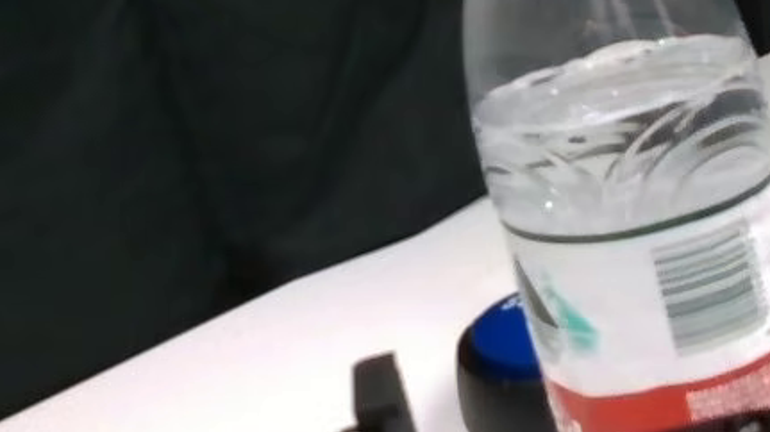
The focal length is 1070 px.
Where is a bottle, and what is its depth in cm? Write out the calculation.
Position in the image: (619, 113)
Edge pixels: (472, 114), (753, 52)
Span in the image = √((753 − 472)² + (114 − 52)²) = 288 px
Physical span ≈ 6.0 cm
Depth = focal length × physical span / span in the image = 1070 × 6.0 / 288 = 22.3 cm
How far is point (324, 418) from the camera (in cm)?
45.6
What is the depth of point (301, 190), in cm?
61.6
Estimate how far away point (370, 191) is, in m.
0.626
